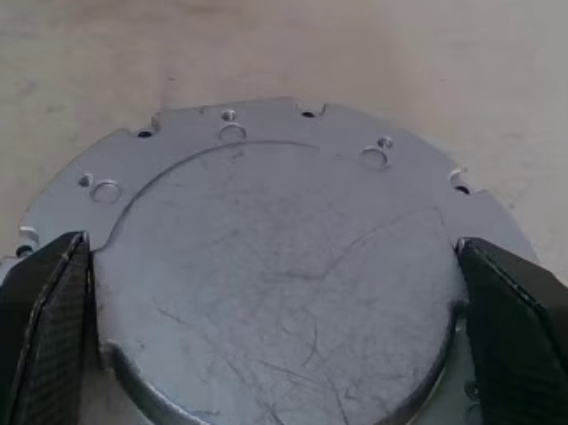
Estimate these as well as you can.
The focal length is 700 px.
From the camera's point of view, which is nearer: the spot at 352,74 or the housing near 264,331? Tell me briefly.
The housing near 264,331 is closer to the camera.
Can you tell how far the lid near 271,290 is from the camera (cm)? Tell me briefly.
It's 9.9 cm away.
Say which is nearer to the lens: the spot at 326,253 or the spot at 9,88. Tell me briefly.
the spot at 326,253
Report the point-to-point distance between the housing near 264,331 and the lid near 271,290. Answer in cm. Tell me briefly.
The distance is about 0.6 cm.
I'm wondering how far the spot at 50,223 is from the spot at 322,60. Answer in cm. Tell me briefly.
Close to 10.2 cm.
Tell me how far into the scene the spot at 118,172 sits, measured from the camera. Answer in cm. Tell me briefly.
Maybe 11.2 cm.
